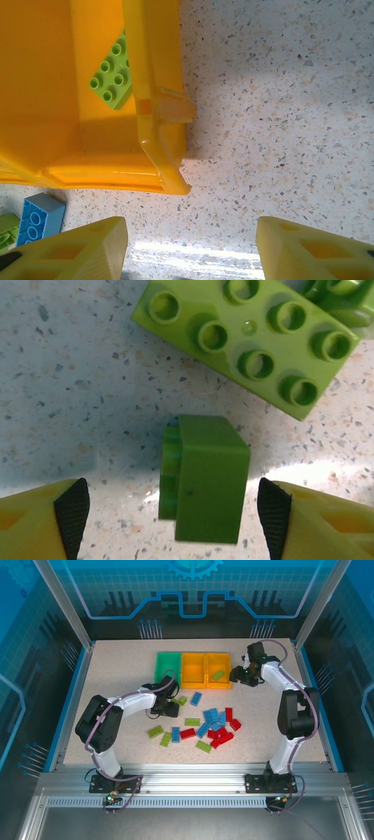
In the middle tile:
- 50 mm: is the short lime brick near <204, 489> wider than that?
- No
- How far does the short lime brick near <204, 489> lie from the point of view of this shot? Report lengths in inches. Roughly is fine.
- That's 3 in.
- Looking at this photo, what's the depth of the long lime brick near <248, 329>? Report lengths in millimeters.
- Close to 76 mm.
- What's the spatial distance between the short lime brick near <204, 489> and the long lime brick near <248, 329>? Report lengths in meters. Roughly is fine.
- approx 0.05 m
